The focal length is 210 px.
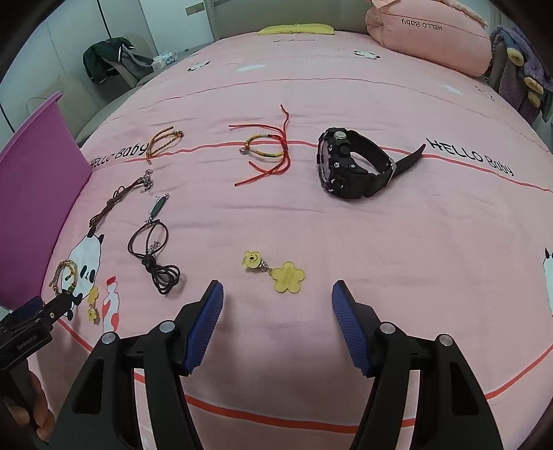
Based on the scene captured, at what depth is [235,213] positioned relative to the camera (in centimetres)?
16.9

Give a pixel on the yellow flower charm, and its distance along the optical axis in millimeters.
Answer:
(277, 270), 139 millimeters

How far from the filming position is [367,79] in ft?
1.043

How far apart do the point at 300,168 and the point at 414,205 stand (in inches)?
4.31

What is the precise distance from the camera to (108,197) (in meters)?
0.215

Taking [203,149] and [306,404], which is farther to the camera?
[203,149]

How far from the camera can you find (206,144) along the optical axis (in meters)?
0.232

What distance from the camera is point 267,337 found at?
0.385 ft

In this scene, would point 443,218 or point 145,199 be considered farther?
point 145,199

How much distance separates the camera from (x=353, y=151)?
18.9cm

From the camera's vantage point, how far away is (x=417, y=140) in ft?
0.662

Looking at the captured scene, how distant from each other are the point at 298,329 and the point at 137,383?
129 mm

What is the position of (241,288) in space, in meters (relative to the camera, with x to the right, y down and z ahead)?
(-0.025, 0.034, 0.136)

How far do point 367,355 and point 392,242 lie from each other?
10.0 cm

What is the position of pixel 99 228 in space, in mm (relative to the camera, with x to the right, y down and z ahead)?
(-214, -9, 186)

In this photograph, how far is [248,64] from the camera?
448 millimetres

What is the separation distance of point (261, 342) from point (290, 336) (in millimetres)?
18

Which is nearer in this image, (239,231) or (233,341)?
(233,341)
